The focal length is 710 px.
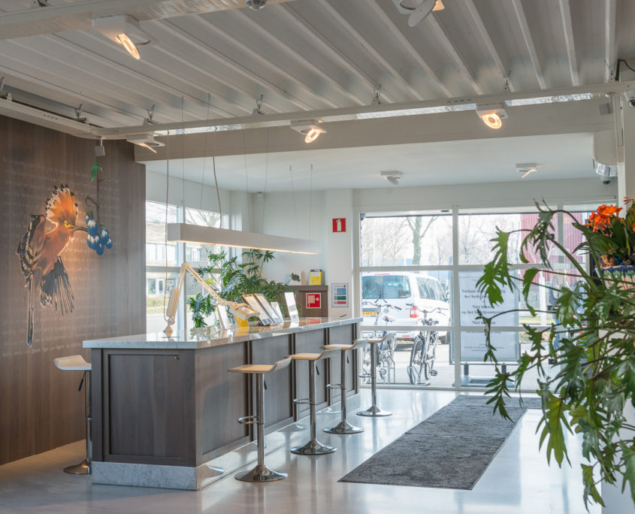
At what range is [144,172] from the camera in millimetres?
7910

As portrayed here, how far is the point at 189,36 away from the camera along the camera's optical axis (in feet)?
15.0

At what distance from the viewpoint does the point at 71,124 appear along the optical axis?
19.7ft

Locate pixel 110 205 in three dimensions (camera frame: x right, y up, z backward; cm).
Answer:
(-215, 53, -732)

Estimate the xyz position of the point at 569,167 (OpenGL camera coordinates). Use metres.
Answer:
(3.05, 1.08, -8.54)

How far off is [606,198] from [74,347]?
6.83m

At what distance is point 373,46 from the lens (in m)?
4.85

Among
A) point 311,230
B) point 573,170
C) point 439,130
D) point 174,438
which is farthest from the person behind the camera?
point 311,230

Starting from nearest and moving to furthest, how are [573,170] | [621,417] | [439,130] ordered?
[621,417]
[439,130]
[573,170]

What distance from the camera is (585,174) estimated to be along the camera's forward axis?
9.16 metres

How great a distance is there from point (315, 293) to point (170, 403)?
16.9ft

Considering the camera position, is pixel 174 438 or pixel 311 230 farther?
pixel 311 230

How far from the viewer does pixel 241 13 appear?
4.27m

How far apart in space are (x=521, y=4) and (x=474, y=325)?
622cm

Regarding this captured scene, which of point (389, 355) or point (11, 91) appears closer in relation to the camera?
point (11, 91)

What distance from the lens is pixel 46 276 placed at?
642 centimetres

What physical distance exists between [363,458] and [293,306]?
2623 mm

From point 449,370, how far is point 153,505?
605cm

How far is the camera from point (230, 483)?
519 cm

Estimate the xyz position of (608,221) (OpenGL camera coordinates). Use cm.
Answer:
(107, 13, -260)

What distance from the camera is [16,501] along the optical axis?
4.79 m

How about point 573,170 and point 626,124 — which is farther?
point 573,170

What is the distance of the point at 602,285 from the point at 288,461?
412 cm
